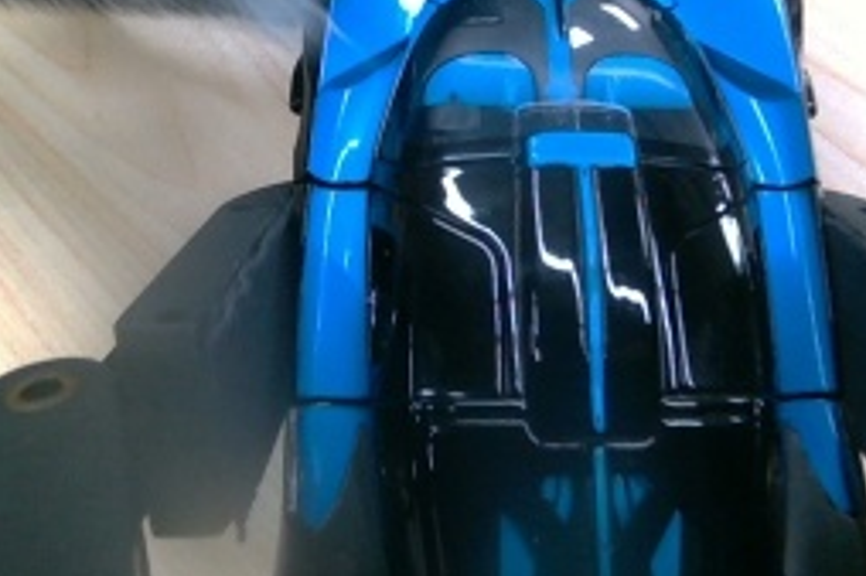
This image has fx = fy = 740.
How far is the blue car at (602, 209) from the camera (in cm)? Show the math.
Real size ≈ 5.5 cm
Opposite edges: (305, 209), (816, 209)
Apparent size = 816 - 305 = 511 px
Distance from the camera = focal length * real size / apparent size = 740 * 5.5 / 511 = 8.0 cm
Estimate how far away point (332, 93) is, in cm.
8.3
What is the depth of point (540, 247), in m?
0.076
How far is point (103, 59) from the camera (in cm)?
17.8
